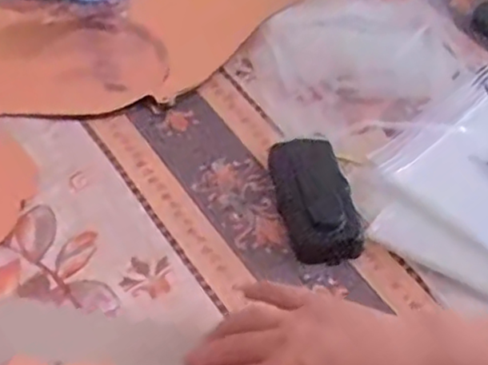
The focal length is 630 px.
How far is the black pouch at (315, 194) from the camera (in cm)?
46.6
